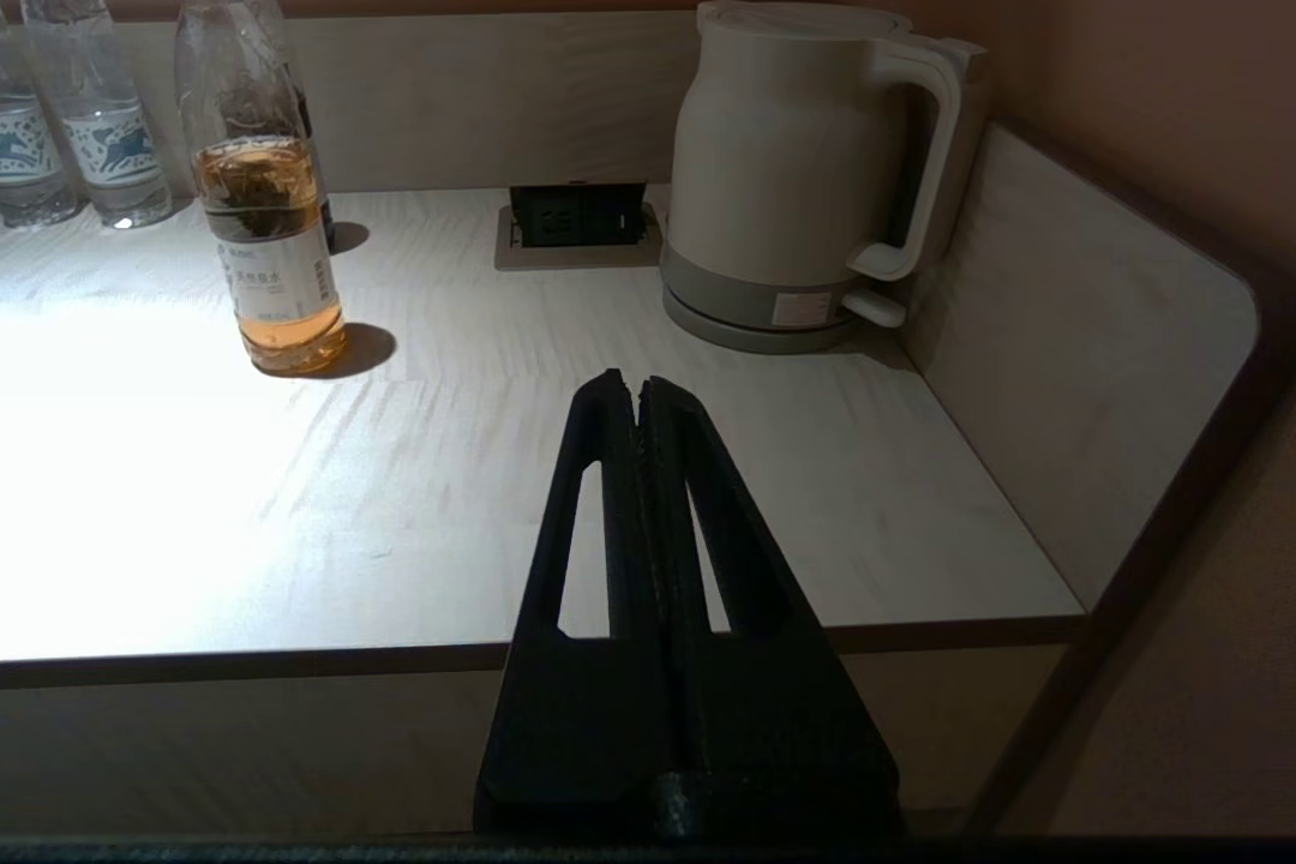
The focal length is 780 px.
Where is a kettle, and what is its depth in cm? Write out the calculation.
Pixel: (793, 115)
Endpoints: (675, 155), (958, 207)
Size in pixels = √((958 - 675)² + (207 - 155)²) = 288 px
Real size ≈ 16.8 cm
Depth = focal length · real size / size in pixels = 780 · 16.8 / 288 = 45.5 cm
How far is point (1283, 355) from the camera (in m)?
0.256
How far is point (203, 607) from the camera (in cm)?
34.1
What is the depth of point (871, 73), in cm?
40.5
